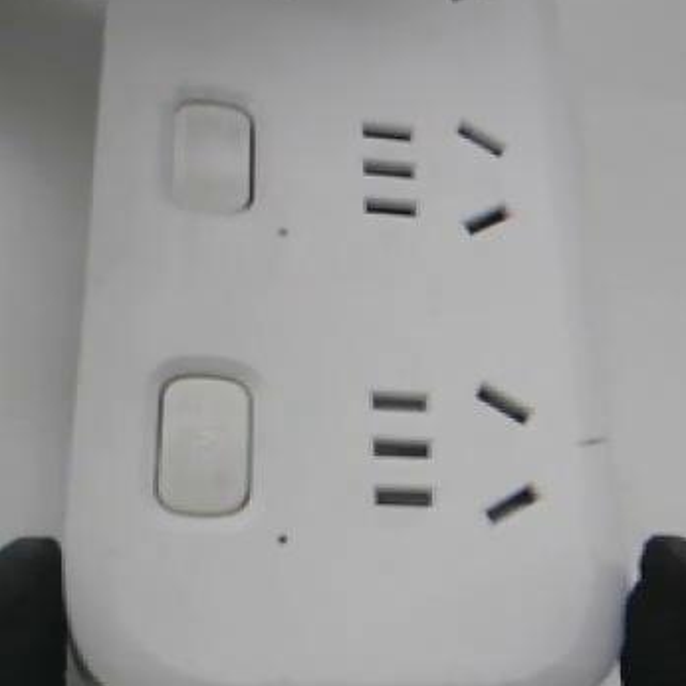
1. To narrow the gap between the white power strip and the switches by nudging only the switches, which side of the switches do you touch, left or right, in the camera's view?
left
2. Would the switches survive a crop that discards the left half of the image?
no
